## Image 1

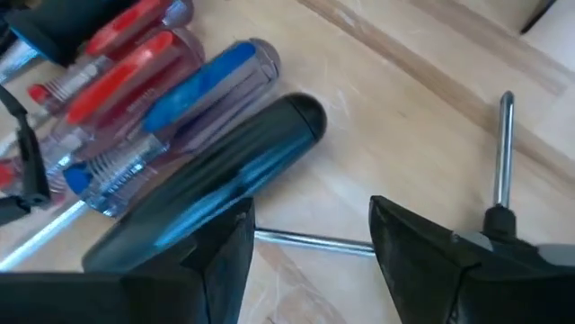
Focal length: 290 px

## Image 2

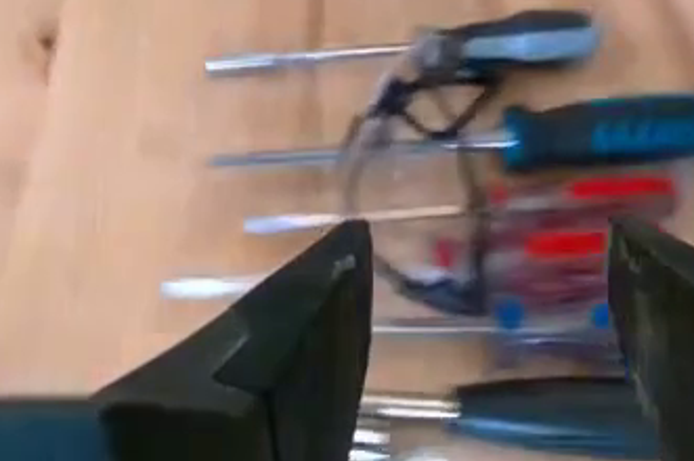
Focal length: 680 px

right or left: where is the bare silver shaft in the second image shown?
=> left
